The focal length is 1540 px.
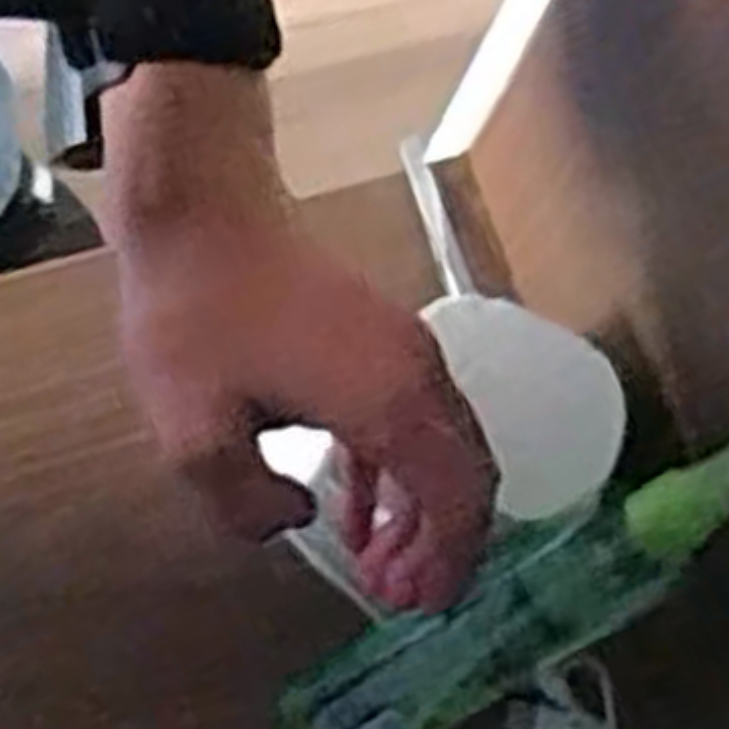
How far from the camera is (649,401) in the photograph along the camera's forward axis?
551 millimetres

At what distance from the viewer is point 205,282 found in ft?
1.37

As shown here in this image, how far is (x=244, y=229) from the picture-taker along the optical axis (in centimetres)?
41.8

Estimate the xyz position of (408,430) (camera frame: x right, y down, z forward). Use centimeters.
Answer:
(1.2, 1.8, 42.8)

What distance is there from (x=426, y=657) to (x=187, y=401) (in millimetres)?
163

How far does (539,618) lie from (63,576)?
0.653ft

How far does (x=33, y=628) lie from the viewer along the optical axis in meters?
0.60

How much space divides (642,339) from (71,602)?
0.24 meters

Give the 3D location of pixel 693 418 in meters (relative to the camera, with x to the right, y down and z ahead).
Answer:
(0.107, 0.017, 0.518)

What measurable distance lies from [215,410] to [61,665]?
0.710ft

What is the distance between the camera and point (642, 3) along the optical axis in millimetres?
464

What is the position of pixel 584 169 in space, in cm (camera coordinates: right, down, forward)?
(7.7, -6.9, 55.0)

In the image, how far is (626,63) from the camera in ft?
1.61

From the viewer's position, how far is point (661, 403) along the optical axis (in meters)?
0.55

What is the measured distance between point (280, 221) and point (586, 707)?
287 millimetres

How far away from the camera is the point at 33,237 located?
1244 millimetres

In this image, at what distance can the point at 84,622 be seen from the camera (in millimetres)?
608
